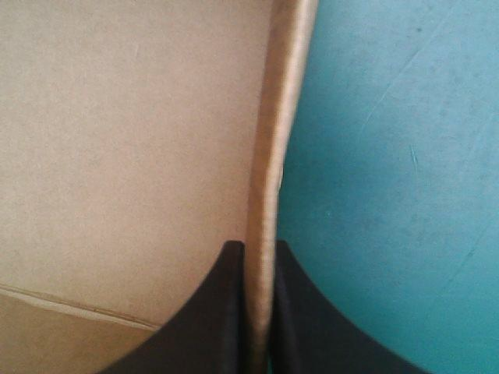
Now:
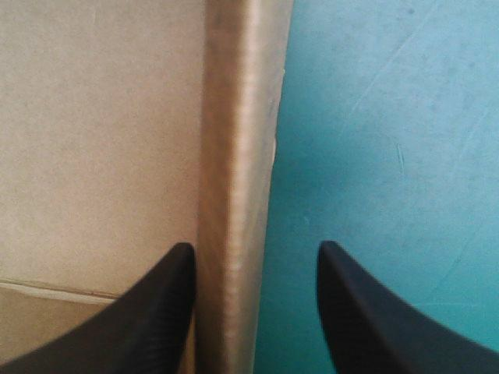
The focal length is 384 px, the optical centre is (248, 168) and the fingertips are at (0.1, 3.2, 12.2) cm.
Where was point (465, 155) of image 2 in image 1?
[474, 155]
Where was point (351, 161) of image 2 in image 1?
[369, 161]
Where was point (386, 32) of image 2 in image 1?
[397, 47]
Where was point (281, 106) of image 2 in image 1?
[305, 113]
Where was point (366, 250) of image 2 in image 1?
[384, 243]
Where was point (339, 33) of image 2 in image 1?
[356, 49]
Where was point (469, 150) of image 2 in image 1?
[477, 151]
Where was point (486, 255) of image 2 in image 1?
[497, 250]
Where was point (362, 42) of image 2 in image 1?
[376, 56]
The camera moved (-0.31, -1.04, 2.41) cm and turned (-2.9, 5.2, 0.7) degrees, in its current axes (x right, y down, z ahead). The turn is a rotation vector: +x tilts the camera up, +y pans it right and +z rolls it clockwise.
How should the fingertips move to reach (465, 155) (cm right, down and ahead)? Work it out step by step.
In image 1: (474, 155)
Lens distortion: small
With the camera's turn undone = (474, 155) rotated by (2.9, -5.2, -0.7) degrees = (430, 134)
Parallax in x = 430 − 465 = -35 px
Pixels from centre = 430 − 248 = 182 px
Depth = (focal length × move right − pixels from centre × move ahead) / parallax = (384 × (-0.31) − 182 × 2.41) / (-35) = (-119.04 − 438.62) / (-35) = -557.66 / (-35) = 15.9 cm
Right of the camera = (x − centre x) × depth / focal length = (465 − 248) × 15.9 / 384 = 9.0 cm
Down from the camera = (y − centre y) × depth / focal length = (155 − 168) × 15.9 / 384 = -0.5 cm
Offset = (right, down, depth) − fingertips = (9.0, -0.5, 15.9) − (0.1, 3.2, 12.2) = (8.9, -3.7, 3.7) cm
Between the fingers? no
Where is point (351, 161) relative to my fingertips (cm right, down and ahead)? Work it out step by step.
In image 1: (369, 161)
Lens distortion: small
With the camera's turn undone = (369, 161) rotated by (2.9, -5.2, -0.7) degrees = (332, 141)
Parallax in y = 141 − 161 = -20 px
Pixels from centre = 141 − 168 = -27 px
Depth = (focal length × move down − pixels from centre × move ahead) / parallax = (384 × (-1.04) − (-27) × 2.41) / (-20) = (-399.36 − (-65.07)) / (-20) = -334.29 / (-20) = 16.7 cm
Right of the camera = (x − centre x) × depth / focal length = (351 − 248) × 16.7 / 384 = 4.5 cm
Down from the camera = (y − centre y) × depth / focal length = (161 − 168) × 16.7 / 384 = -0.3 cm
Offset = (right, down, depth) − fingertips = (4.5, -0.3, 16.7) − (0.1, 3.2, 12.2) = (4.4, -3.5, 4.5) cm
Between the fingers? no
